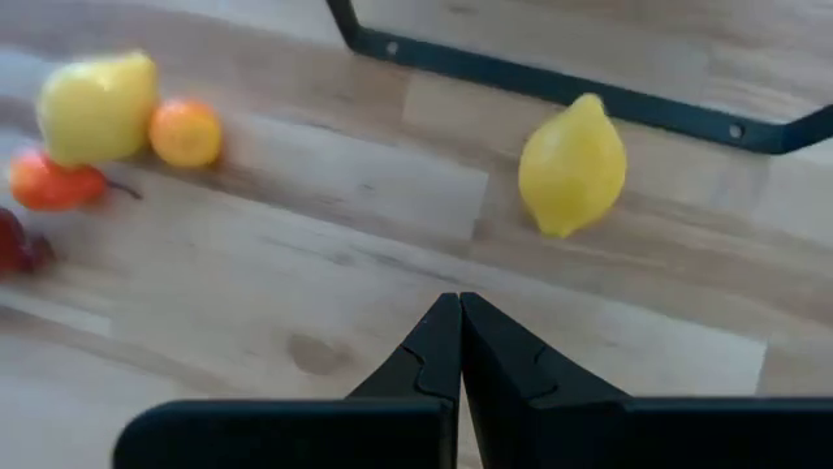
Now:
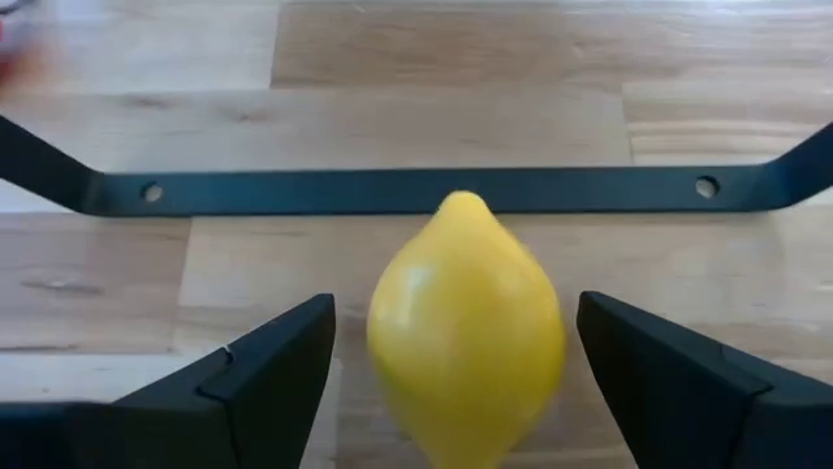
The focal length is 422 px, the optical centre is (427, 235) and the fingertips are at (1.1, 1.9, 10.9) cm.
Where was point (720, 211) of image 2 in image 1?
[739, 147]
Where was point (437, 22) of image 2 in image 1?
out of view
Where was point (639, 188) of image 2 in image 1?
[695, 120]
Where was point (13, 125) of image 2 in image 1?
out of view
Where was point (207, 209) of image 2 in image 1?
[425, 66]
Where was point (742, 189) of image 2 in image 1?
[757, 137]
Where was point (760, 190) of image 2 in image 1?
[768, 140]
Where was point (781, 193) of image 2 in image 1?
[780, 144]
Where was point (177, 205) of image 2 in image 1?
[405, 59]
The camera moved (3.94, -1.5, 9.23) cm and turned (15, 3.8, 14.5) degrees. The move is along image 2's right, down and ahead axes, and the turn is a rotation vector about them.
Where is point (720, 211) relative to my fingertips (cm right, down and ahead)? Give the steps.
Match in image 1: (739, 147)
Lens distortion: small
Without the rotation = (739, 147) rotated by (-15, -3.8, -14.5) degrees = (671, 193)
Parallax in x = 671 - 720 = -49 px
Pixels from centre = 671 - 427 = 244 px
Depth = (focal length * move right - pixels from centre * move ahead) / parallax = (422 * 3.94 - 244 * 9.23) / (-49) = (1662.68 - 2252.12) / (-49) = -589.44 / (-49) = 12.0 cm
Right of the camera = (x - centre x) * depth / focal length = (720 - 427) * 12.0 / 422 = 8.3 cm
Down from the camera = (y - centre y) * depth / focal length = (211 - 235) * 12.0 / 422 = -0.7 cm
Offset = (right, down, depth) - fingertips = (8.3, -0.7, 12.0) - (1.1, 1.9, 10.9) = (7.2, -2.6, 1.1) cm
Would the fingertips close on that exact spot? no
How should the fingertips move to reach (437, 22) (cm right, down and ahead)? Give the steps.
Match in image 1: out of view, so can't triangulate
Estimated depth ~ 15.0 cm
Right of the camera = (x - centre x) * depth / focal length = (437 - 427) * 15.0 / 422 = 0.4 cm
Down from the camera = (y - centre y) * depth / focal length = (22 - 235) * 15.0 / 422 = -7.6 cm
Offset = (right, down, depth) - fingertips = (0.4, -7.6, 15.0) - (1.1, 1.9, 10.9) = (-0.7, -9.5, 4.1) cm
Would the fingertips close on that exact spot? no
